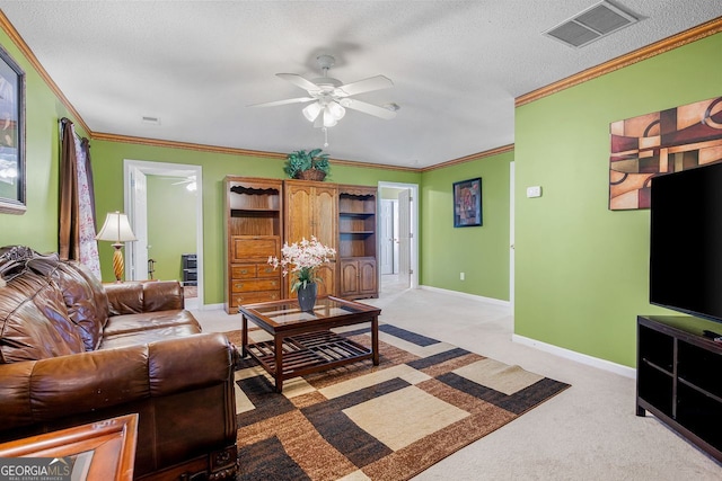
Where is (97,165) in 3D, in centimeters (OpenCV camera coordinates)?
(-343, -98, 456)

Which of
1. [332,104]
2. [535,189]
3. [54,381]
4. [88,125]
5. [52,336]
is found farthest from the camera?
[88,125]

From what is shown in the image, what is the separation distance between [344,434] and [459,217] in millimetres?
4815

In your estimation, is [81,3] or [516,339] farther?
[516,339]

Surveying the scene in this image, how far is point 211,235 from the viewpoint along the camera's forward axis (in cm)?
520

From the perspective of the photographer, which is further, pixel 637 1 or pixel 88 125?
pixel 88 125

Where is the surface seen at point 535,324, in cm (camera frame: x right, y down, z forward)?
(167, 81, 336)

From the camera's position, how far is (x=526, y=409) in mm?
2193

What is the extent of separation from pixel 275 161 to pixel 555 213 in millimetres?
4159

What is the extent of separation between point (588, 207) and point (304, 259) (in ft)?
7.98

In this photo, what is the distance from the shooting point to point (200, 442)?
1.50 metres

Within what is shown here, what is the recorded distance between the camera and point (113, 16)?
209 centimetres

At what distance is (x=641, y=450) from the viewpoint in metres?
1.81

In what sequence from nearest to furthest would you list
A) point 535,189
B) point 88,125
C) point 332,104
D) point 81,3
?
point 81,3
point 332,104
point 535,189
point 88,125

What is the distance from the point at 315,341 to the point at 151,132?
135 inches

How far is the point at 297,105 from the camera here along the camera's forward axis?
11.7 ft

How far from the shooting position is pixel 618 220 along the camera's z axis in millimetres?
2732

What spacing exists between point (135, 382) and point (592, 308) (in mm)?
3191

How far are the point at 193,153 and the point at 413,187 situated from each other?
159 inches

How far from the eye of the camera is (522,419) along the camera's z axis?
6.86 feet

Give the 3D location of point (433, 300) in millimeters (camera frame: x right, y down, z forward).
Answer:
(1222, 1004, 5883)

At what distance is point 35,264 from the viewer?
2.03 meters
